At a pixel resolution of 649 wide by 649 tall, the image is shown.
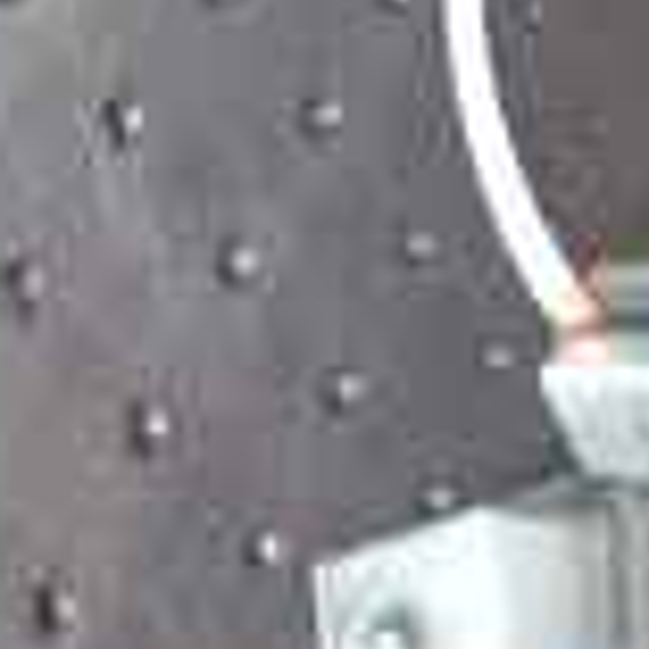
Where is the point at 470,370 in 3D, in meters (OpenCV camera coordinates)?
(0.027, 0.006, 0.161)

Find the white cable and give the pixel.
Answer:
(486, 137)

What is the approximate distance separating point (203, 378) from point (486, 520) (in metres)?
0.056

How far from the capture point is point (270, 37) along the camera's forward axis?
14.1 cm

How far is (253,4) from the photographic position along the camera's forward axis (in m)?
0.140

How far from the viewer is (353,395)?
148mm

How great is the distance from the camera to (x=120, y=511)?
0.127 m

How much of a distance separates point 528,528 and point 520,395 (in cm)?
2.7

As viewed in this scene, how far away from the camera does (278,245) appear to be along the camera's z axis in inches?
5.55

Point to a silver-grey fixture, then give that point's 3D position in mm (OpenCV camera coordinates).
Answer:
(503, 628), at (32, 41, 154)

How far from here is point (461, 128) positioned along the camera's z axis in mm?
161

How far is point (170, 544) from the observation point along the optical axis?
0.428ft

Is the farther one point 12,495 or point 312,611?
point 312,611

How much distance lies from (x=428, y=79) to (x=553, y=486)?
0.064m

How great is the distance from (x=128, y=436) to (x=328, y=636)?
4.1 cm

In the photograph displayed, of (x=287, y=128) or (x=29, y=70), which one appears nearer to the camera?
(x=29, y=70)

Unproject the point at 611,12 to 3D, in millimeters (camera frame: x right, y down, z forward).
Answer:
(63, -53, 185)

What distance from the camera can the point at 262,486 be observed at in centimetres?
13.9
